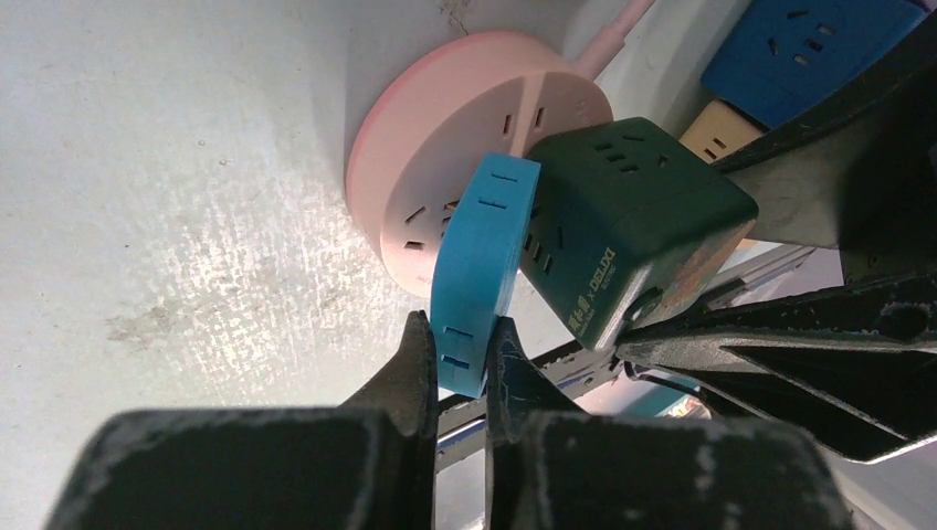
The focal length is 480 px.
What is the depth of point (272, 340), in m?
0.192
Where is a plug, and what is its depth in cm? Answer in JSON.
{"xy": [493, 93], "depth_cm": 12.9}
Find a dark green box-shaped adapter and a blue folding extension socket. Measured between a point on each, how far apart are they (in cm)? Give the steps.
Dark green box-shaped adapter: at (642, 220), depth ≈ 13.3 cm
Blue folding extension socket: at (480, 251), depth ≈ 10.7 cm
Gap in the image plane ≈ 4.7 cm
Depth gap = 13.3 - 10.7 = 2.6 cm
Distance = √(gap in the image plane² + depth gap²) = √(4.7² + 2.6²) = 5.4 cm
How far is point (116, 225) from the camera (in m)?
0.123
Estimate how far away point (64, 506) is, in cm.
3.1
